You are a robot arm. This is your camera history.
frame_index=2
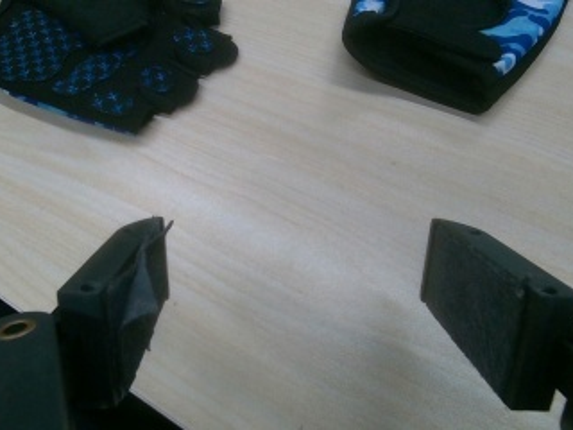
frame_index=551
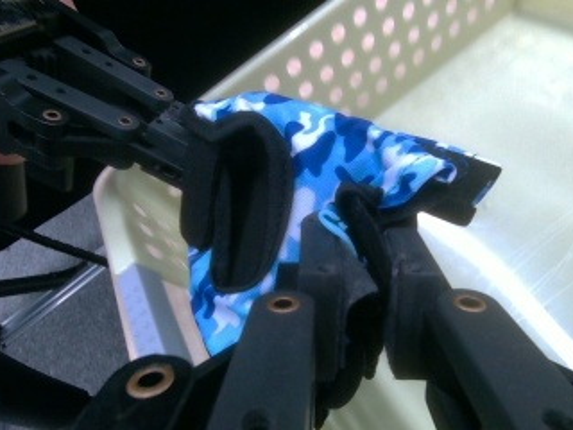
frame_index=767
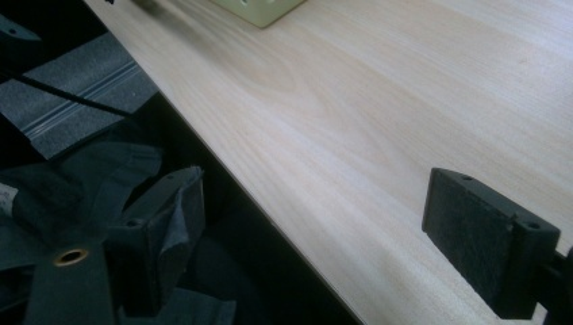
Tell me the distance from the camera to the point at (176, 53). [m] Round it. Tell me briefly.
Roughly 0.22 metres.

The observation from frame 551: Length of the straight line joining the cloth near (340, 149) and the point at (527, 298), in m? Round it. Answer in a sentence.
That's roughly 0.13 metres.

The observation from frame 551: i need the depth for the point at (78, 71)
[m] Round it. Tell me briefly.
Somewhere near 0.17 metres.

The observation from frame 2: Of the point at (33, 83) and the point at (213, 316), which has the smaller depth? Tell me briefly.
The point at (213, 316), by the look of it.

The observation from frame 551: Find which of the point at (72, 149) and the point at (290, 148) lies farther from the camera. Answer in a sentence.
That's the point at (72, 149).

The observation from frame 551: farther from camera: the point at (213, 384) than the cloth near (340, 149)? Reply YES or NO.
NO

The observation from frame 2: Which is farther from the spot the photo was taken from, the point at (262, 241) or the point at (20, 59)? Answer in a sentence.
The farther one is the point at (20, 59).

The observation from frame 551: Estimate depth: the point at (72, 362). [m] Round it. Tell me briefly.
Maybe 1.13 metres.

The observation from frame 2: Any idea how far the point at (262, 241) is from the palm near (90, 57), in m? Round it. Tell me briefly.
Around 0.12 metres.

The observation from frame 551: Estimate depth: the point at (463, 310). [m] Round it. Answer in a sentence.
The point at (463, 310) sits about 0.06 metres away.

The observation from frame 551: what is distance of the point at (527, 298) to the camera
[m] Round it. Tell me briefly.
0.16 metres from the camera.

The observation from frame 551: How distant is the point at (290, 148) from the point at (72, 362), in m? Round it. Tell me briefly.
Close to 1.26 metres.

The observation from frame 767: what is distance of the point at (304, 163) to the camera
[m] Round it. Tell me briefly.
0.16 metres from the camera.

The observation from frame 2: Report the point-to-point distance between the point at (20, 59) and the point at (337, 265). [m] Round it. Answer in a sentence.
It comes to 0.17 metres.

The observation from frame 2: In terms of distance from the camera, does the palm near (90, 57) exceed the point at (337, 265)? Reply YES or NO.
YES

